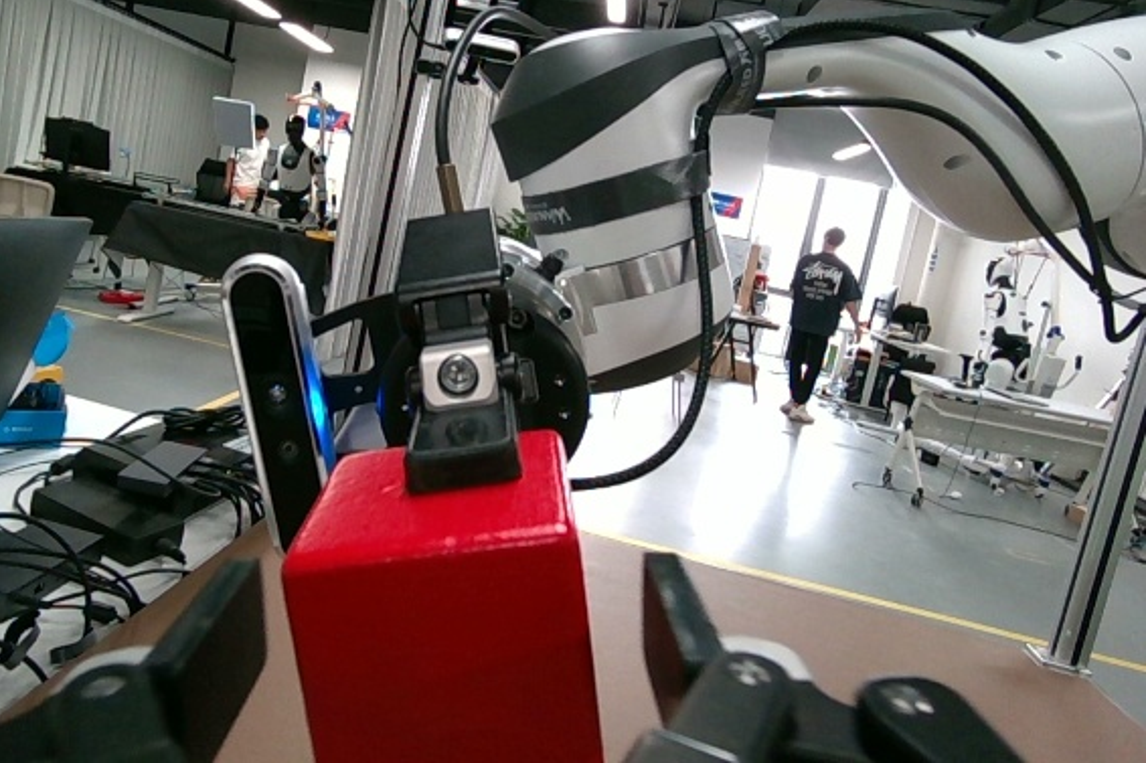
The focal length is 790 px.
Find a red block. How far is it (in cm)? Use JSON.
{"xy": [438, 606], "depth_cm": 14.2}
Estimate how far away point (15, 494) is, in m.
1.041
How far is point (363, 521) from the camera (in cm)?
15.3
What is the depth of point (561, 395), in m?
0.307
